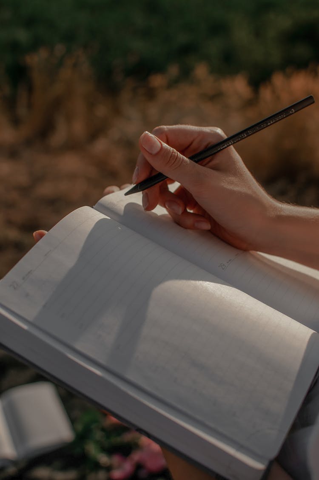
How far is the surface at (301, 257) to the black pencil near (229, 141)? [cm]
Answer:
11.0
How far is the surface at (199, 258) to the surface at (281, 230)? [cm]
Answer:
8.7
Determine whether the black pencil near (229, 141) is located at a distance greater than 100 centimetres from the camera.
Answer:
no
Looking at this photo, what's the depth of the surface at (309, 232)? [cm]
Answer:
58.7
